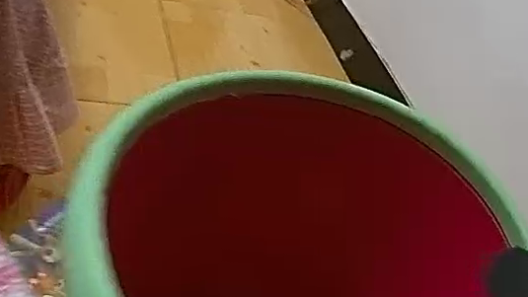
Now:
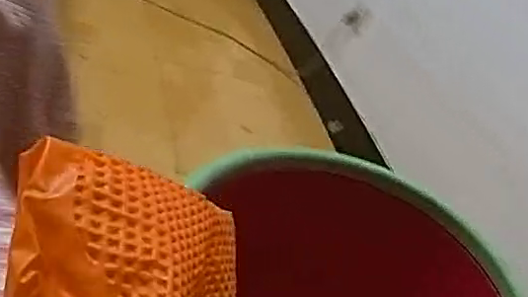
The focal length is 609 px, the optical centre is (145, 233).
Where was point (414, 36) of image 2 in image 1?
out of view
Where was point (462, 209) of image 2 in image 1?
[479, 133]
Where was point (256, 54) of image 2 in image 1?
out of view
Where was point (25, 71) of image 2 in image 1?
[3, 21]
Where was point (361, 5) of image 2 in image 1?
out of view
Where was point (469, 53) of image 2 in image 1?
out of view
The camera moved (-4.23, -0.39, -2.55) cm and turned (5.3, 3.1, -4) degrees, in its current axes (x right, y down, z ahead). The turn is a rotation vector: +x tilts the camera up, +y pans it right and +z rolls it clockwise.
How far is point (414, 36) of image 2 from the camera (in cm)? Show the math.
Same point in image 1: out of view, so can't triangulate
Estimated depth ≈ 132.5 cm
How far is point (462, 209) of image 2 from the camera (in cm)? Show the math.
Same point in image 1: (479, 133)
Lens distortion: too large to triangulate
Estimated depth ≈ 112.2 cm
